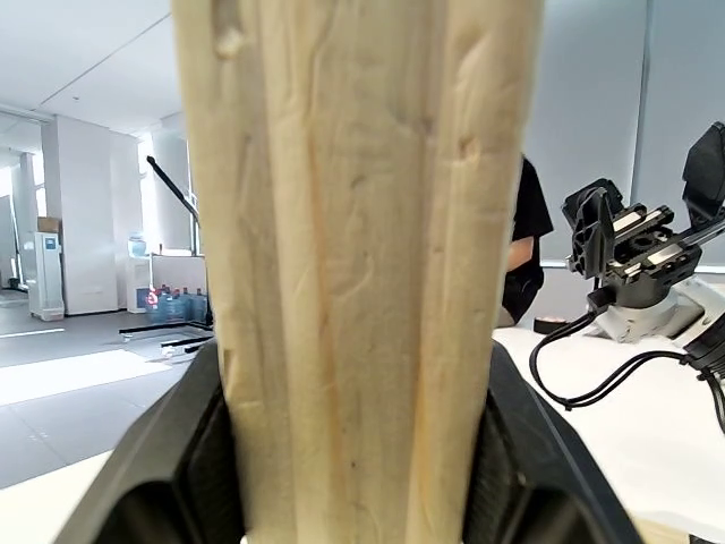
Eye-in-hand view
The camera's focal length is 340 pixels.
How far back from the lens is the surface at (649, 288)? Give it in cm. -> around 30.1 cm
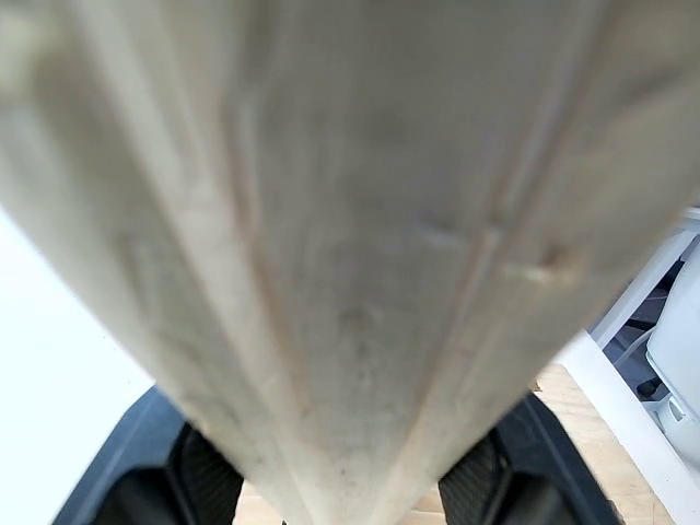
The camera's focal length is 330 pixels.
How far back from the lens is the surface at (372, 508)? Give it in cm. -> around 7.2 cm
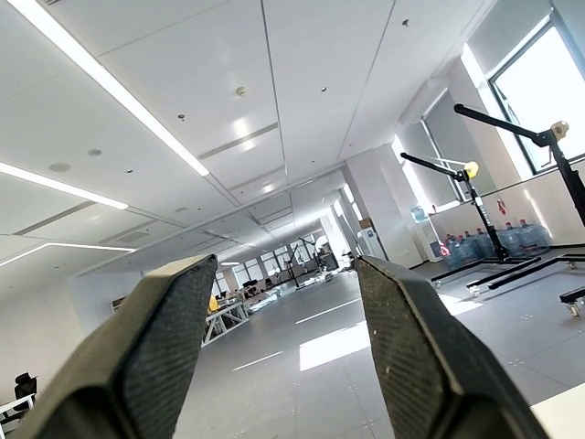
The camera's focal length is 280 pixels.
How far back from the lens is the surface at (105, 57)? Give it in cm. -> around 171.8 cm
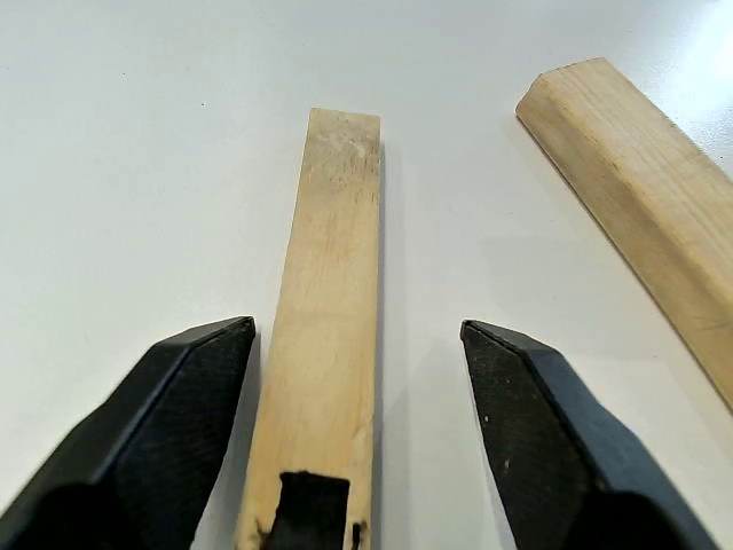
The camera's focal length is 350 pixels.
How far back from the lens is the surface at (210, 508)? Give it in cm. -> around 8.3 cm
